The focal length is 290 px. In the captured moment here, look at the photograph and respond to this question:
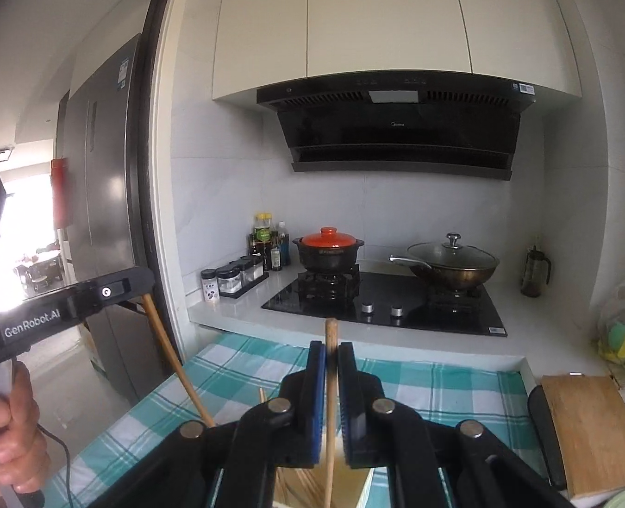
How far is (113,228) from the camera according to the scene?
904 millimetres

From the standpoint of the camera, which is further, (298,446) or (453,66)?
(453,66)

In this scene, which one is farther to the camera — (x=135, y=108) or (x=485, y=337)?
(x=135, y=108)

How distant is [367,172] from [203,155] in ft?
2.167

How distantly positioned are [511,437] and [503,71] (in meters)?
0.921

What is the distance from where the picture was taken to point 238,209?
1162 mm

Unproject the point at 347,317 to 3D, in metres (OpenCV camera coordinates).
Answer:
(0.103, 0.186, 0.814)

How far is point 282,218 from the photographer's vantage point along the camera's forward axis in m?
1.337

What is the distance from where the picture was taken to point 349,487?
12.41 inches

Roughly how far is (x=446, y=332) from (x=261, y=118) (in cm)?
117.8

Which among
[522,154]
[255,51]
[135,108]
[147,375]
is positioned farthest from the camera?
[147,375]

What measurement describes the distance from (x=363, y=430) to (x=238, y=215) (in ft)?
3.782

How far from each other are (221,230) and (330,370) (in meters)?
1.022

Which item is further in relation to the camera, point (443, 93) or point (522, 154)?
point (522, 154)

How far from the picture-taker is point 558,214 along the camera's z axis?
2.412 ft

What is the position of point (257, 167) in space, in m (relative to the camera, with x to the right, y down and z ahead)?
(-0.256, -0.399, 1.253)

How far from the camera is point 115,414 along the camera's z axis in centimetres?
122.6

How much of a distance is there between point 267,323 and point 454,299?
57.6 cm

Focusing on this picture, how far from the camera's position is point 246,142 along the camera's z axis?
3.782 ft

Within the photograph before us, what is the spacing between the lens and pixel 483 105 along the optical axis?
0.726 metres

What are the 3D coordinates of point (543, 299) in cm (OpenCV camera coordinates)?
(87.8, 15.9, 80.9)

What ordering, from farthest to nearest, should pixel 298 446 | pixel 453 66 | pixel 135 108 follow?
pixel 135 108 → pixel 453 66 → pixel 298 446

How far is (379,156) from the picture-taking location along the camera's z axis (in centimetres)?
102.8
